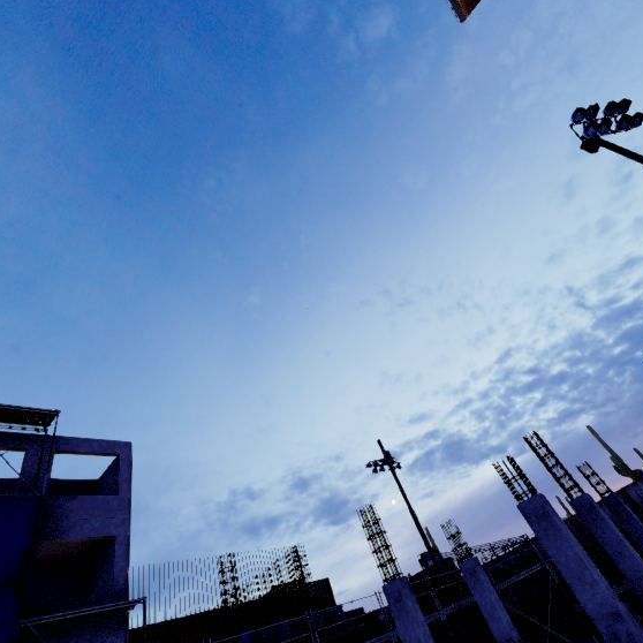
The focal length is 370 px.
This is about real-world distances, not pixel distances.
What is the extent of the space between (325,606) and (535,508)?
85.5ft

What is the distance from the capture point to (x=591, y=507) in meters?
12.3

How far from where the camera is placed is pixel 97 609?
14038 millimetres

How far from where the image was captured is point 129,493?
18760 mm

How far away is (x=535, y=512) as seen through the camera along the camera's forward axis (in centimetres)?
922

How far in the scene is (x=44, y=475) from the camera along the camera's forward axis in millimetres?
16947

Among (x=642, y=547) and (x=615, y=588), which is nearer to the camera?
(x=642, y=547)

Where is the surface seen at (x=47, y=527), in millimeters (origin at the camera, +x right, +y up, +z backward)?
(-11338, -8511, -15783)

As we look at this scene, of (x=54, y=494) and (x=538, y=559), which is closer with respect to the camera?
(x=54, y=494)

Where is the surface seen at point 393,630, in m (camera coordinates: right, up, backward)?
(2.93, -12.42, -15.17)

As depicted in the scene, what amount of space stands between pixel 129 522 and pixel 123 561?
1.72 meters

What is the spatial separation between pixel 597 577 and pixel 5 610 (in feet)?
55.8

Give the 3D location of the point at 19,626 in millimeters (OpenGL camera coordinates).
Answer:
(-9574, -9645, -12166)

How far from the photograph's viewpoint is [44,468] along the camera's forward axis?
674 inches

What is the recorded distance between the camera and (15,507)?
1410 centimetres

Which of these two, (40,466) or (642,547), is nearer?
(642,547)

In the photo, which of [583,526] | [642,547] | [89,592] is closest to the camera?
[642,547]

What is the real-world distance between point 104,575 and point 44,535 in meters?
3.93

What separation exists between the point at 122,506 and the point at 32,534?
14.8 feet

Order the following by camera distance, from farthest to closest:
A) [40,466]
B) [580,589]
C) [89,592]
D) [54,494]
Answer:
[54,494] → [89,592] → [40,466] → [580,589]

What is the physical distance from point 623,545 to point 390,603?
7.50 metres

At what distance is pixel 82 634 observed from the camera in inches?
563

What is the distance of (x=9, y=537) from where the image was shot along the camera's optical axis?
1342 cm
